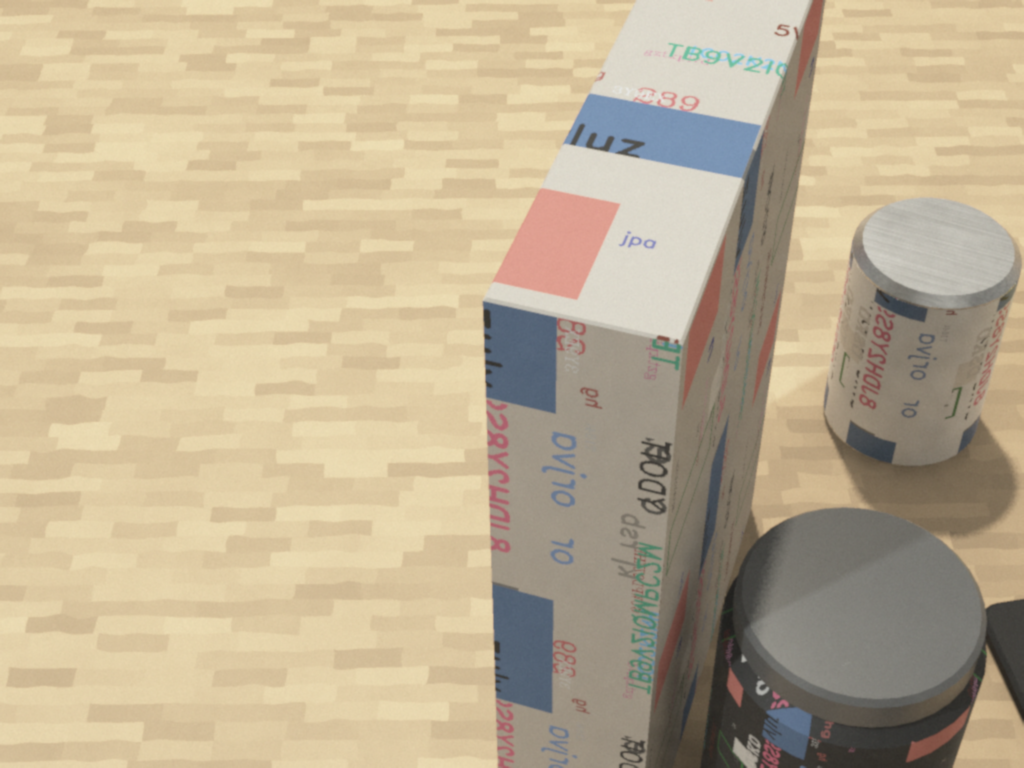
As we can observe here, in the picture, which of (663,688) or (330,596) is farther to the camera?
(330,596)

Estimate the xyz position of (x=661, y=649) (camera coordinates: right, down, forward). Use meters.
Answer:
(0.048, 0.085, 0.522)

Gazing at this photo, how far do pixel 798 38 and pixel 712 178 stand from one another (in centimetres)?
7.9

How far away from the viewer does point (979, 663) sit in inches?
21.16

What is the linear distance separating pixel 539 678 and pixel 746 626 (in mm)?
70

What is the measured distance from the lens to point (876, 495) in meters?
0.76

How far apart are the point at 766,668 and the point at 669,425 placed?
125 millimetres

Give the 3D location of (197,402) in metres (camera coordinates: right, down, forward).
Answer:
(-0.156, 0.009, 0.809)

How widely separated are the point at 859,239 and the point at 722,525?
0.17m

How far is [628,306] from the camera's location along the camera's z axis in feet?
1.38

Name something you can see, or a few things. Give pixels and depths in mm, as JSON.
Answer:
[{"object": "can", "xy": [919, 330], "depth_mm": 707}]

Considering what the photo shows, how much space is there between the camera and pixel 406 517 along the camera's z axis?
75.6cm

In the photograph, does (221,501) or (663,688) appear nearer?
(663,688)

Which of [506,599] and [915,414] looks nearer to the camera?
[506,599]

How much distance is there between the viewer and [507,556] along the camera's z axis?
0.50 metres

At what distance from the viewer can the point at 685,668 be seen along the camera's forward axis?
0.62m

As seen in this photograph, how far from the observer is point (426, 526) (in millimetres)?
752

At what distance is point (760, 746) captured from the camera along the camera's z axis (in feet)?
1.78
